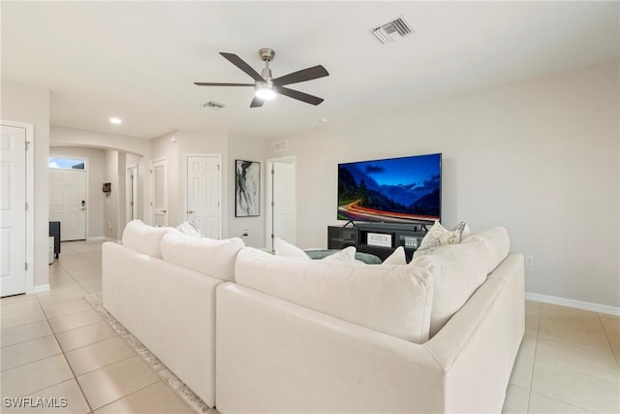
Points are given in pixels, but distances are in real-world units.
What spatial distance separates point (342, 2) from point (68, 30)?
7.40 ft

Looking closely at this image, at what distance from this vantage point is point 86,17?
2205 mm

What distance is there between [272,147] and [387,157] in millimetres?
2726

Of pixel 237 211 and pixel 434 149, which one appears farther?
pixel 237 211

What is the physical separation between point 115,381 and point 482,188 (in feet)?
13.1

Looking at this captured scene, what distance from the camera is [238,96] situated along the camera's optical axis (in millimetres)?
3822

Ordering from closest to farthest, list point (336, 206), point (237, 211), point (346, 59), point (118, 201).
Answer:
point (346, 59)
point (336, 206)
point (237, 211)
point (118, 201)

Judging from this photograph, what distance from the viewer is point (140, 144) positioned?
6.28 meters

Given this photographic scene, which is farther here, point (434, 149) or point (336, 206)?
point (336, 206)

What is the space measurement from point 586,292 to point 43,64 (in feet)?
19.9

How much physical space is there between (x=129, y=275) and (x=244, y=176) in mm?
3854

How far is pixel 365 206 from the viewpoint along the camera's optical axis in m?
4.46

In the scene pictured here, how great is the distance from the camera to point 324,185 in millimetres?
5188

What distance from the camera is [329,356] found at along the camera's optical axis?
0.99 metres

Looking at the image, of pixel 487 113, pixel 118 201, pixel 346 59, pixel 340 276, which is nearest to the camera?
pixel 340 276

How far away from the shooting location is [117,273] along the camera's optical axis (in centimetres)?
248

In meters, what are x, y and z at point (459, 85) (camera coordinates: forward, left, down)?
(3.41, -1.78, -1.44)

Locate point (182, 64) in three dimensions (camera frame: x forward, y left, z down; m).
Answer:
(2.90, 1.29, -1.45)

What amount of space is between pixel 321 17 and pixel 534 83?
104 inches

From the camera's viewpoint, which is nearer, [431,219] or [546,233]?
[546,233]

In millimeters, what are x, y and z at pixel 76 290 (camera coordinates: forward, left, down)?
(3484, 2850, 1015)

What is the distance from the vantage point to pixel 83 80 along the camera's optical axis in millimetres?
3328

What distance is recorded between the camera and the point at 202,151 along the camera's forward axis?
5641 millimetres
